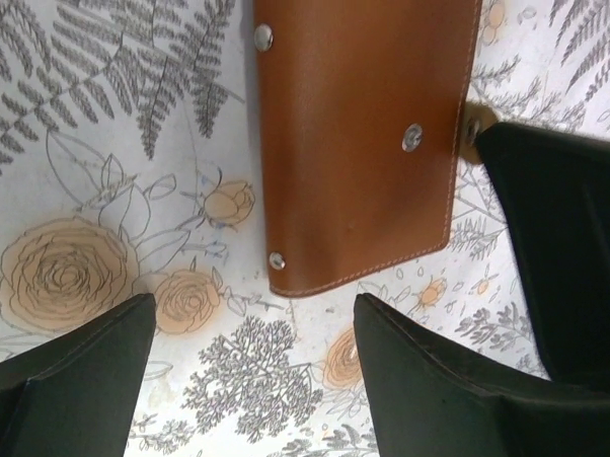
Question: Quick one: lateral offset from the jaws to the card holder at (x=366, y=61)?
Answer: 1.4 inches right.

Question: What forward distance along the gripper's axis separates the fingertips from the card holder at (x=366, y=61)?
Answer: 1.9 inches.

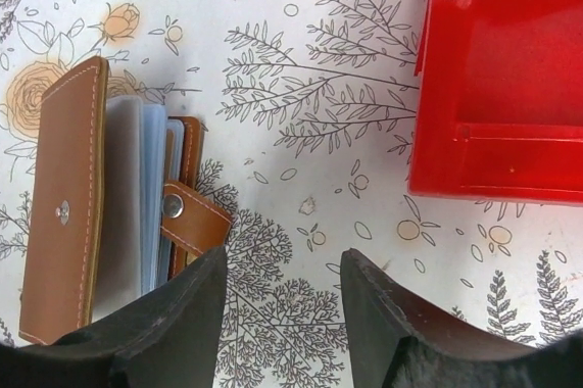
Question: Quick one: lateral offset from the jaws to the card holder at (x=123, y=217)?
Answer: 2.4 inches left.

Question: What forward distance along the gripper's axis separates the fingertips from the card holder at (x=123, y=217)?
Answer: 0.9 inches.

